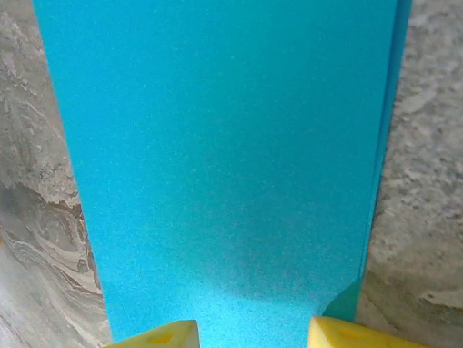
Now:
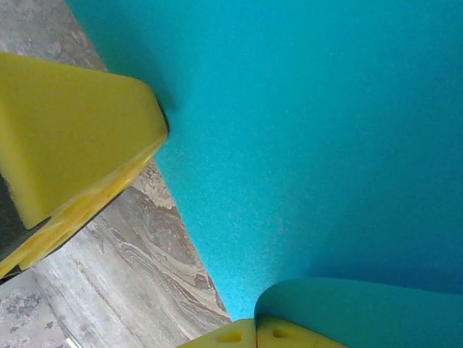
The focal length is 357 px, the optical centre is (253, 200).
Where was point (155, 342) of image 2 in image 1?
[44, 343]
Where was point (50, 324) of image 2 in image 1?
out of view
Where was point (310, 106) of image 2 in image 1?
[141, 123]
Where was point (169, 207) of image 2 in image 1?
[57, 202]
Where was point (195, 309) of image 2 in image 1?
[78, 294]
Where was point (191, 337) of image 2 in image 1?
[76, 326]
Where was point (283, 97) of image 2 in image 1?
[126, 117]
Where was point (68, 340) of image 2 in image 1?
out of view
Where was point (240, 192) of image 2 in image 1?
[106, 183]
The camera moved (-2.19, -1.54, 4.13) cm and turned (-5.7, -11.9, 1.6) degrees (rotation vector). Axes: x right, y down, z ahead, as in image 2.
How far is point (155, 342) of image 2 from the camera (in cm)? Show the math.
Match in image 1: (44, 343)
Lens distortion: small
Without the rotation = (44, 343) rotated by (5.7, 11.9, -1.6) degrees = (142, 297)
Parallax in y = 297 - 342 = -45 px
Pixels from centre = 297 - 200 = 97 px
Depth = (focal length × move down - pixels from centre × move ahead) / parallax = (357 × (-1.54) - 97 × 4.13) / (-45) = (-549.78 - 400.61) / (-45) = -950.39 / (-45) = 21.1 cm
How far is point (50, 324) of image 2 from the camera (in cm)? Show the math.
Match in image 1: out of view, so can't triangulate
Depth ≈ 61.5 cm
